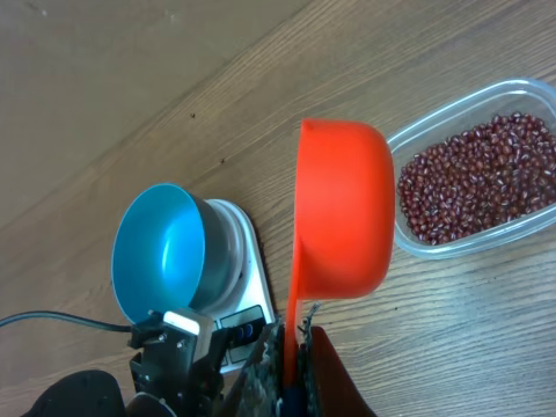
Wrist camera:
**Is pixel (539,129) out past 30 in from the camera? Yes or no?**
No

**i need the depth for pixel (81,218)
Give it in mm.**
~756 mm

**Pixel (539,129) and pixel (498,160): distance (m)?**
~0.039 m

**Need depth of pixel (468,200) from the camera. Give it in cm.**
~31.0 cm

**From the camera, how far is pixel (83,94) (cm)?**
~59.6 cm

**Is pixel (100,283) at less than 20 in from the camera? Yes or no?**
No

